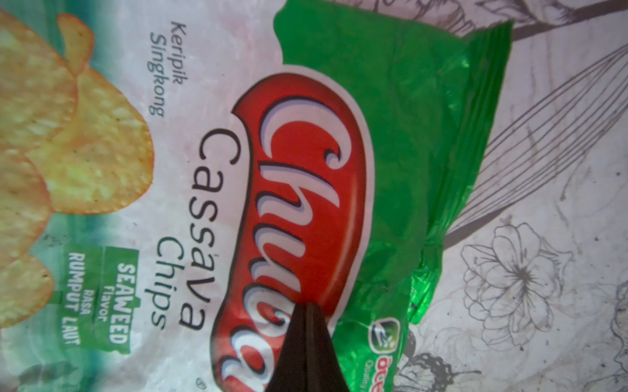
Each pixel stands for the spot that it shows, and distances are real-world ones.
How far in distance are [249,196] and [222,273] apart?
0.108 feet

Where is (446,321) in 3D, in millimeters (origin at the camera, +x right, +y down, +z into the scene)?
(75, 66, 120)

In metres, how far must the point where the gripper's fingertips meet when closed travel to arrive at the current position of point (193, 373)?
0.057

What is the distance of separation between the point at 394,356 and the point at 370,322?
0.021m

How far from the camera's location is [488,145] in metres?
0.106

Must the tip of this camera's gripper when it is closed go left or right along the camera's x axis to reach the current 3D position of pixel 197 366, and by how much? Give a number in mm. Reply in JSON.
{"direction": "left", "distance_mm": 50}

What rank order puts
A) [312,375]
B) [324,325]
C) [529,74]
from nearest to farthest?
[312,375] → [324,325] → [529,74]

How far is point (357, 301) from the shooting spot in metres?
0.086

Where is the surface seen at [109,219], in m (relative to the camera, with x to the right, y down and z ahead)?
(-0.085, 0.011, 0.094)

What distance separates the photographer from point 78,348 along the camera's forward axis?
98 mm

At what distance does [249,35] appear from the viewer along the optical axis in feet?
0.288

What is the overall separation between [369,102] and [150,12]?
91 mm

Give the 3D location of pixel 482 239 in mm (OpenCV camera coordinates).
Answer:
(89, 23, 113)

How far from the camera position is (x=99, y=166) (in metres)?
0.091

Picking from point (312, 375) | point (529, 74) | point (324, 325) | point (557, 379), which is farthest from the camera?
point (557, 379)

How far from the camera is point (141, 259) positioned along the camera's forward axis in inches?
3.77

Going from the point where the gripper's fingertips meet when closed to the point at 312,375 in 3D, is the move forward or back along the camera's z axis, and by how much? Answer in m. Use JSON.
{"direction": "back", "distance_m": 0.035}

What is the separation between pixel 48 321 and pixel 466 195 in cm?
19.3

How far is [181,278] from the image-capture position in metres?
0.095

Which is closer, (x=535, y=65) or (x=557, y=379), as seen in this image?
(x=535, y=65)

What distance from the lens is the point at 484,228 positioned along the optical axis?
11.2 centimetres

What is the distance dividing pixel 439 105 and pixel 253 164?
0.253 feet

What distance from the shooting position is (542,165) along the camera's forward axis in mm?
107

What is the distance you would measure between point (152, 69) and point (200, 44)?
0.022 meters

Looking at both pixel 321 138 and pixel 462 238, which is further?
pixel 462 238

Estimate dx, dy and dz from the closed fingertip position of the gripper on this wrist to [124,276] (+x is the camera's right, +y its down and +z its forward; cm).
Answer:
(-8.1, -1.6, 0.1)
